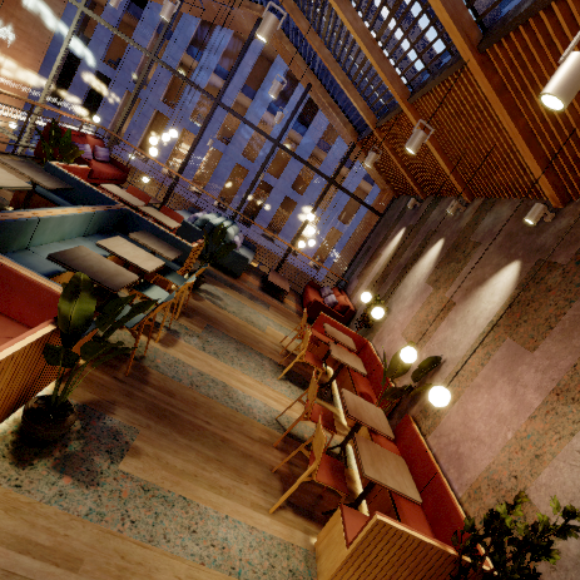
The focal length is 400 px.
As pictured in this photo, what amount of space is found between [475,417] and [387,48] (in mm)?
6101

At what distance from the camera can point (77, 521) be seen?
253 centimetres

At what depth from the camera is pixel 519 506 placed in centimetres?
268

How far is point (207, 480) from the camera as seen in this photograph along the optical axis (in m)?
3.41

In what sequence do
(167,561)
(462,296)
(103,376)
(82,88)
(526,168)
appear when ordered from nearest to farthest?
(167,561) → (103,376) → (526,168) → (462,296) → (82,88)

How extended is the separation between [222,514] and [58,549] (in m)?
1.18

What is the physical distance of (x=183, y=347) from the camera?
209 inches

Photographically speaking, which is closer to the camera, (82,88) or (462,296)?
(462,296)

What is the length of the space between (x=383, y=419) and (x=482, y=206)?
435 cm

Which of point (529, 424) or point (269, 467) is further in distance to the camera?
point (269, 467)

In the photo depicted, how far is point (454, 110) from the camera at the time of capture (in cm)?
589

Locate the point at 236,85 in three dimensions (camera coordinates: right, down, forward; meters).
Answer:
(-3.39, -13.32, 27.92)

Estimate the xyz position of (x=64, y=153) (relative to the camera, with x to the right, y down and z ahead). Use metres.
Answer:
(-3.62, -2.18, 7.07)

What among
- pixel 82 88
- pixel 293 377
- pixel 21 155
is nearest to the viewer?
pixel 293 377

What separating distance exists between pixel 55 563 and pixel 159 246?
4.29 meters

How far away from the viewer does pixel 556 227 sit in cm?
471

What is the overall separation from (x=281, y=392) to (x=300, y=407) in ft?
1.13

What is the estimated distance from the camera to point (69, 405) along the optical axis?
3011 millimetres

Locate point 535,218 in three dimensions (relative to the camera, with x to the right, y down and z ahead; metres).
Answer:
(3.10, -0.89, 4.86)

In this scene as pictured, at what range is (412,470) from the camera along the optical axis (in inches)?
176

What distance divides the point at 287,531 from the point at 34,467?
6.50 ft

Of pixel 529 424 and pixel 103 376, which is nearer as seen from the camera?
pixel 529 424

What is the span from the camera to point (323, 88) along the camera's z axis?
12.0 m
